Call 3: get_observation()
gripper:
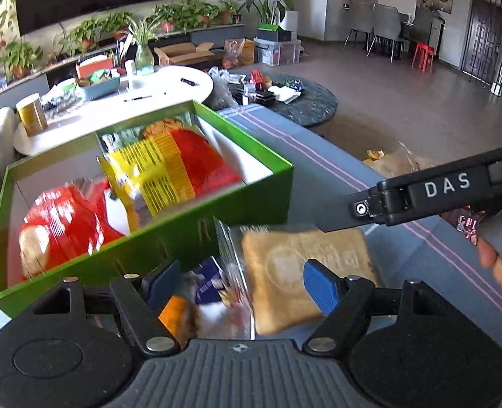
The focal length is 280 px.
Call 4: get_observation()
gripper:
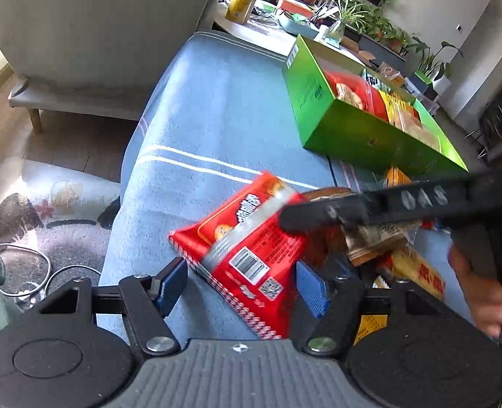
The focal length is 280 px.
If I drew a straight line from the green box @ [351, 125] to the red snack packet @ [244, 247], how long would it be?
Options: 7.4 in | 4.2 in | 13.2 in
7.4 in

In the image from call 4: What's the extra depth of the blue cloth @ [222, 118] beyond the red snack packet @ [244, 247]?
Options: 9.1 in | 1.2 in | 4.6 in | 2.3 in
4.6 in

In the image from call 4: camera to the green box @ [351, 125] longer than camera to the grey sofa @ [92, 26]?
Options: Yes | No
No

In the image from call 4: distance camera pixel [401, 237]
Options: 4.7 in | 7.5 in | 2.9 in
7.5 in

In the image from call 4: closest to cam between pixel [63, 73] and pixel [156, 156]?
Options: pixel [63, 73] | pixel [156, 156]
pixel [156, 156]

